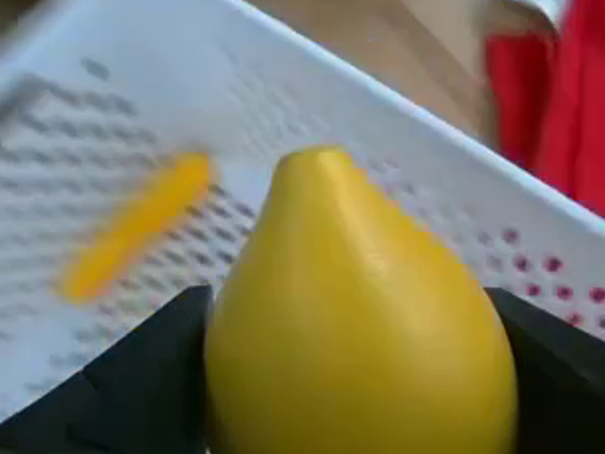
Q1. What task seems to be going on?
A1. Moving produce into or out of a basket

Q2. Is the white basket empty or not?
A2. It isn't empty; an orange stick-like object is lying in it.

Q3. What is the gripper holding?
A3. A yellow lemon-shaped object

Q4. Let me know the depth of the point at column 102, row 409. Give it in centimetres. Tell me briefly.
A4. The depth is 7 cm.

